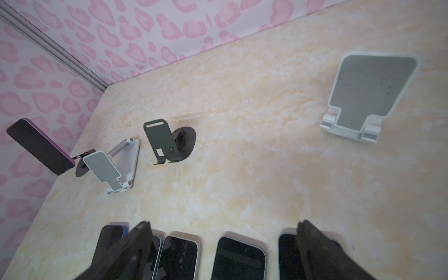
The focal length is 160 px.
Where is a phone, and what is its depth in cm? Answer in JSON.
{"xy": [240, 259], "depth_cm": 21.2}
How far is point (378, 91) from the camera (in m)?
0.18
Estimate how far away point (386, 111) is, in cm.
18.4
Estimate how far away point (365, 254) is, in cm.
17.4
